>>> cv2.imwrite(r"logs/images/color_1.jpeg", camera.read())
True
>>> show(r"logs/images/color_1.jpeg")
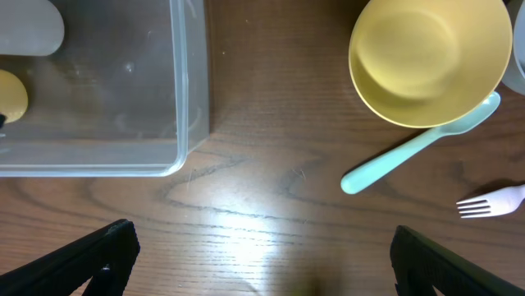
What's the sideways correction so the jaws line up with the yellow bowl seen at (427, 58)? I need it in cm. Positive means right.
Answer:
15.4
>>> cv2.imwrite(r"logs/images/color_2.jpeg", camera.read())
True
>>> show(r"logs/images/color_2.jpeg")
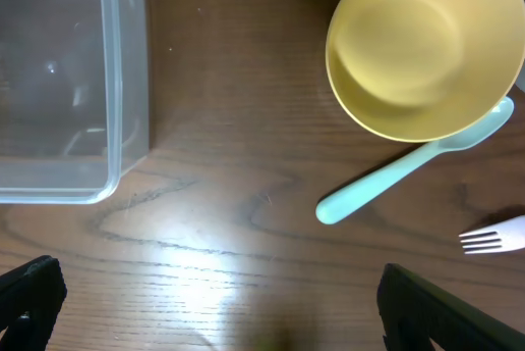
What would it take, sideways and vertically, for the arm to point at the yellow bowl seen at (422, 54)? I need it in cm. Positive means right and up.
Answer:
(15.4, 4.5)
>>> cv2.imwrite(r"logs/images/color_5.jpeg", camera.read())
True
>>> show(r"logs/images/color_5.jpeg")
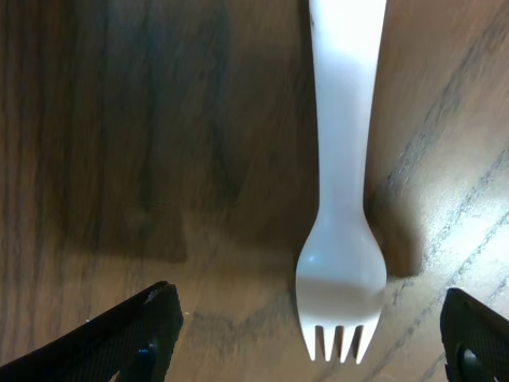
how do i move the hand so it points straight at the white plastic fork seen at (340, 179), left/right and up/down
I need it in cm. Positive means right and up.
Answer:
(0.9, 3.4)
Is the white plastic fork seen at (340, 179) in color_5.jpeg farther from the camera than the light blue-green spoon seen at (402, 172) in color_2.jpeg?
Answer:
no
